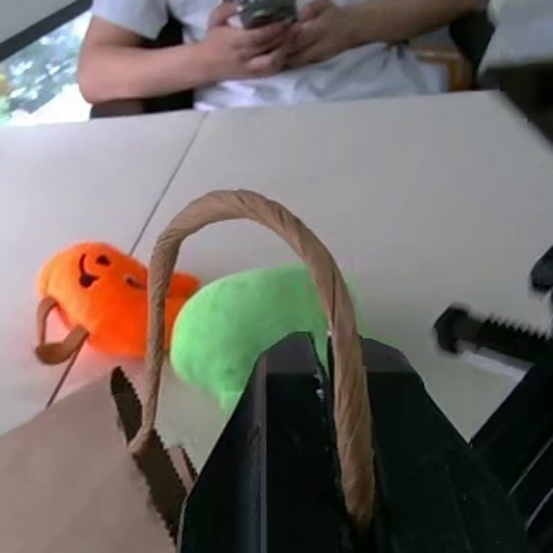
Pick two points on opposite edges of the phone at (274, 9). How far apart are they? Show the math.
Actual size ≈ 7.5 cm
Edge pixels: (239, 16), (297, 6)
Apparent size = √((297 − 239)² + (16 − 6)²) = 59 px
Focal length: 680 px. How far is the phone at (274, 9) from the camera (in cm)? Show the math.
Distance = focal length × actual size ÷ apparent size = 680 × 7.5 ÷ 59 = 86.4 cm
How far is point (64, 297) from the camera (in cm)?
36.8
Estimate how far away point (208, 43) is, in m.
0.94
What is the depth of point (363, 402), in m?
0.07
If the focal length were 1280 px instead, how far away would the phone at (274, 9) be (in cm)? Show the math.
Distance = focal length × actual size ÷ apparent size = 1280 × 7.5 ÷ 59 = 162.7 cm
